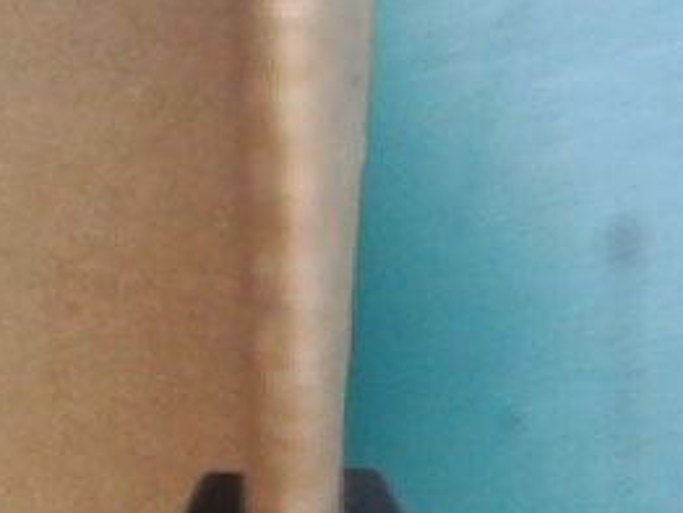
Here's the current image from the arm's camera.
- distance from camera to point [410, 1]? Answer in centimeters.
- Somewhere near 24.1 centimeters.
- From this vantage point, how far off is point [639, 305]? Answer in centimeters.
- Estimated at 24.7 centimeters.
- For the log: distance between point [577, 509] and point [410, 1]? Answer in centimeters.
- It's about 10.3 centimeters.
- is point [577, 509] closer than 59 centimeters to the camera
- yes
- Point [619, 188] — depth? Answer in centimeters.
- Point [619, 188] sits about 24.4 centimeters away.
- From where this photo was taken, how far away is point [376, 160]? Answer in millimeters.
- Point [376, 160] sits about 245 millimeters away.
